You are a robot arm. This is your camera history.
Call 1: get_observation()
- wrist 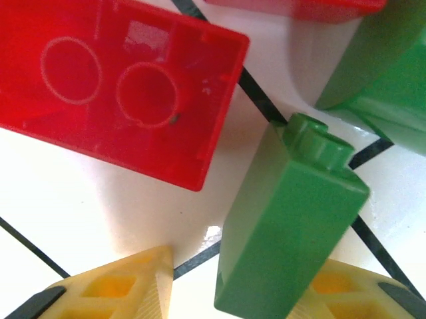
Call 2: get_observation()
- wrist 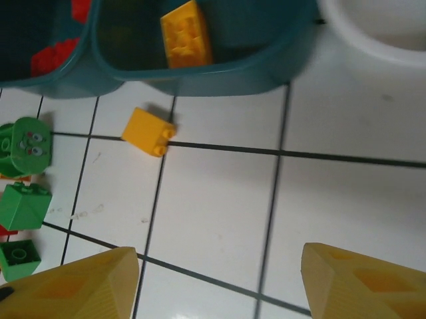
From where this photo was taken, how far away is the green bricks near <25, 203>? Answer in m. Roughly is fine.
0.26

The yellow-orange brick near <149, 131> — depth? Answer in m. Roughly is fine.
0.22

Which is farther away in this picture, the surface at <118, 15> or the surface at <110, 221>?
surface at <110, 221>

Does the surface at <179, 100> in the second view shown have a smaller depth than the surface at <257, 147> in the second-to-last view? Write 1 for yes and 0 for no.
0

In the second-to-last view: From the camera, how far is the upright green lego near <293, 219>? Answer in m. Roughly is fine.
0.05

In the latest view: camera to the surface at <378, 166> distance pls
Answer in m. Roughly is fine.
0.16

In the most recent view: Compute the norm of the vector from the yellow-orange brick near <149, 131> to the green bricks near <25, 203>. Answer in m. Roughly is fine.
0.16

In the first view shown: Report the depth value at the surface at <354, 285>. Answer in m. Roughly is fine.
0.06

